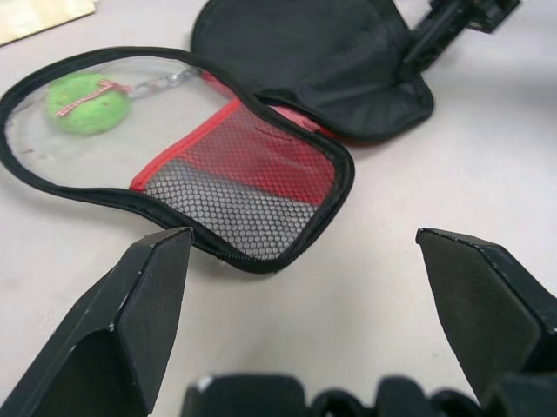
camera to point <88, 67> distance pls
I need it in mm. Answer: That's 281 millimeters.
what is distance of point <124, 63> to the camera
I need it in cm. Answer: It's 29.7 centimeters away.
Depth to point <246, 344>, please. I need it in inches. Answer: The camera is 6.1 inches from point <246, 344>.
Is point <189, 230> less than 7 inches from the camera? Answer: yes
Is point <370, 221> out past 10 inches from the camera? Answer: no
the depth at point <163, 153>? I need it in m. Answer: It's 0.226 meters away.
